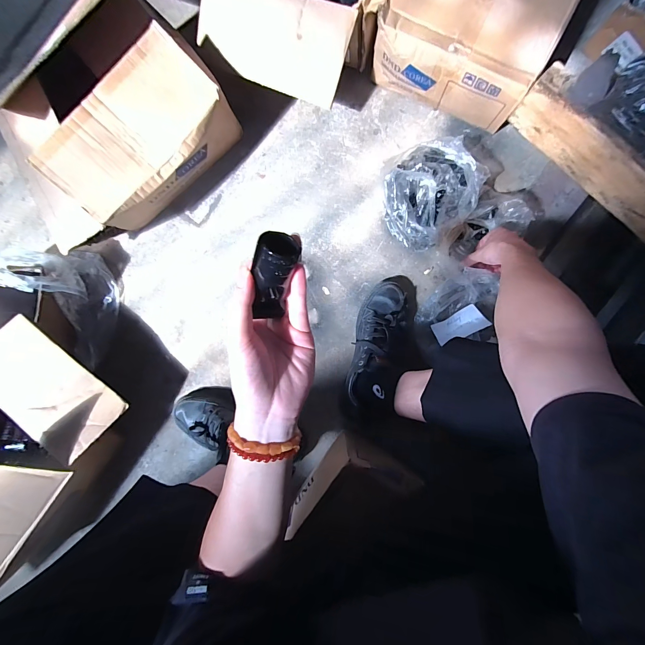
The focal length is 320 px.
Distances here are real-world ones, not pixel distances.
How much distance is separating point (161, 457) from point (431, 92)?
0.900m

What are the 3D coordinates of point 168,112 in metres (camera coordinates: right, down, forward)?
(-0.262, -0.358, 0.541)

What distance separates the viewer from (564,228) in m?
0.600

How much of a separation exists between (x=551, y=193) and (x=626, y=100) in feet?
0.658

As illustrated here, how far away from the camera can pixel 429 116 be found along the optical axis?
642mm

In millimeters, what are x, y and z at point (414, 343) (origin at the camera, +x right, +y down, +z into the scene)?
(181, 41, 622)

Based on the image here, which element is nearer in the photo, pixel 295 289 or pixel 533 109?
pixel 295 289

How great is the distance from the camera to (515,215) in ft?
1.851

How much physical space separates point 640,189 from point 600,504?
0.536 meters

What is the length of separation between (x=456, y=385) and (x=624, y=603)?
0.780 feet

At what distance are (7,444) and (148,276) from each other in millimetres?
420

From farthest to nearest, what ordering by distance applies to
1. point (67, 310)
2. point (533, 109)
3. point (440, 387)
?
point (67, 310) → point (533, 109) → point (440, 387)

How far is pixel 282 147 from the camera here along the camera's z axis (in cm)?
66.0

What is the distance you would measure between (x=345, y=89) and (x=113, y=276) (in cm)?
62.6

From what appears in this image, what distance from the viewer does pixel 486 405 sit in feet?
1.149

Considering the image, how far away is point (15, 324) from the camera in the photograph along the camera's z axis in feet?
1.904

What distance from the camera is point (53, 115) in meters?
0.548

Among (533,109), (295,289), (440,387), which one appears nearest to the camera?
(295,289)

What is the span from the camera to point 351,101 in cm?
65.5

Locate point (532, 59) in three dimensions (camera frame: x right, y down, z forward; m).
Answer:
(0.332, -0.415, 0.500)

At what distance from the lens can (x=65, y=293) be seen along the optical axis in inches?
24.34

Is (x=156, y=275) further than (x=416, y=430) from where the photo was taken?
Yes

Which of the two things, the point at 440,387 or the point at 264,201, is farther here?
the point at 264,201
